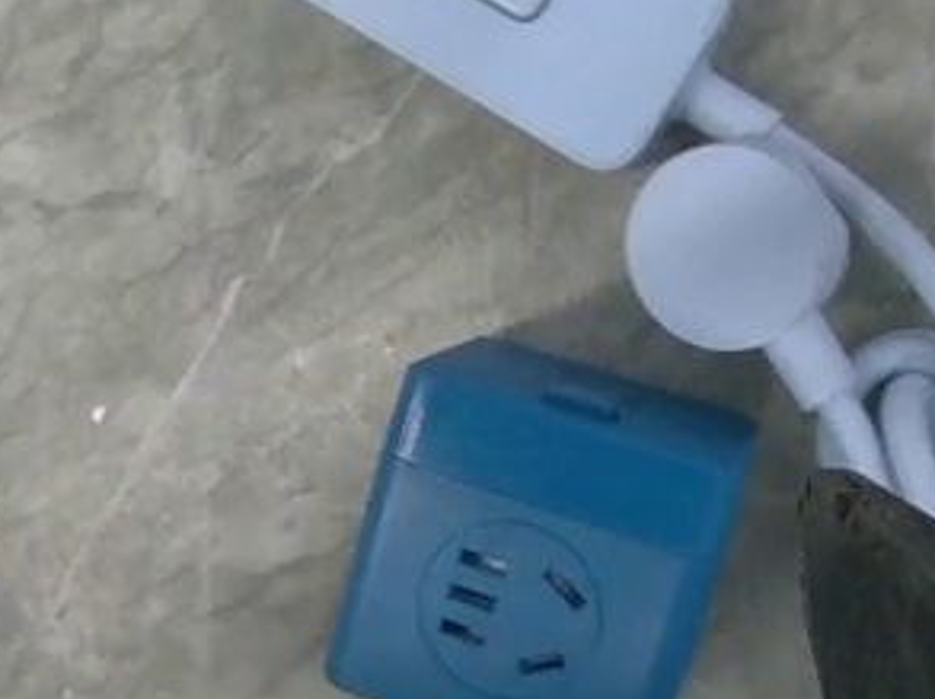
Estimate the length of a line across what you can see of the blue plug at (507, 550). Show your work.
Actual size ≈ 5.8 cm
Endpoints: (368, 507), (706, 612)
Apparent size = √((706 − 368)² + (612 − 507)²) = 354 px
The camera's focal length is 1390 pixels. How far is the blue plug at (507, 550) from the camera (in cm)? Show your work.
Distance from the camera = focal length × actual size / apparent size = 1390 × 5.8 / 354 = 22.8 cm
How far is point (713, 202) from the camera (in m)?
0.242
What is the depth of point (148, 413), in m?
0.312
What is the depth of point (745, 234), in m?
0.240
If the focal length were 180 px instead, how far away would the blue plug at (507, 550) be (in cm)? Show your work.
Distance from the camera = focal length × actual size / apparent size = 180 × 5.8 / 354 = 2.9 cm
